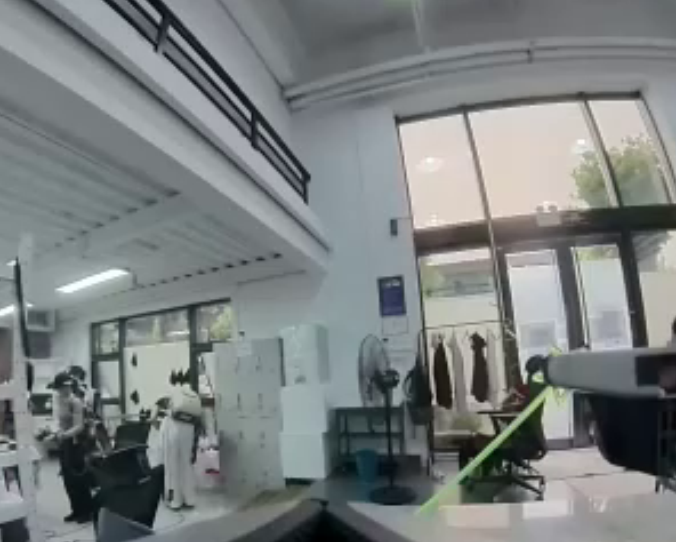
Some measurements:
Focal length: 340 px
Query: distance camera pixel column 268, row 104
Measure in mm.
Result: 4052
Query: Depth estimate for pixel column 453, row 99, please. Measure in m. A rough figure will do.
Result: 4.45
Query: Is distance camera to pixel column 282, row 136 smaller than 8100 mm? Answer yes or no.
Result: Yes.
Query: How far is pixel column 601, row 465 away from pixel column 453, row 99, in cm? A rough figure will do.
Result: 460
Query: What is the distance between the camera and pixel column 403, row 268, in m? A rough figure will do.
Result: 3.90
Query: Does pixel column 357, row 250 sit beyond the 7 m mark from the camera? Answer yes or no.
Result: No.
